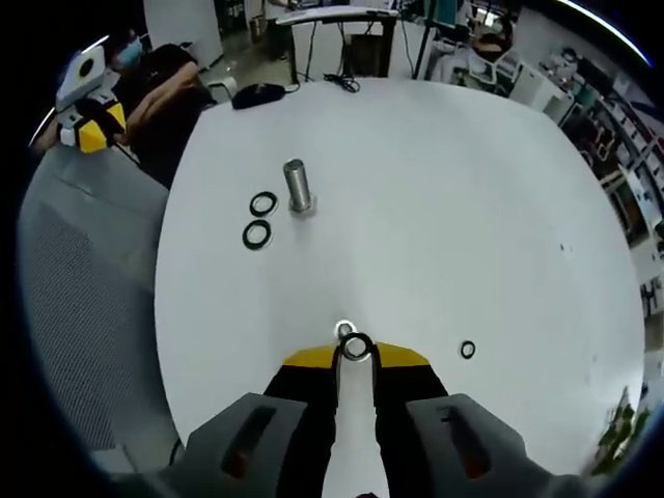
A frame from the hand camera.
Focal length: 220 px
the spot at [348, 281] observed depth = 8.2 inches
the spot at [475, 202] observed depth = 10.0 inches
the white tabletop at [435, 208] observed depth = 9.7 inches
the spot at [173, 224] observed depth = 9.0 inches
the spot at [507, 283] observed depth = 8.3 inches
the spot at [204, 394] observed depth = 6.0 inches
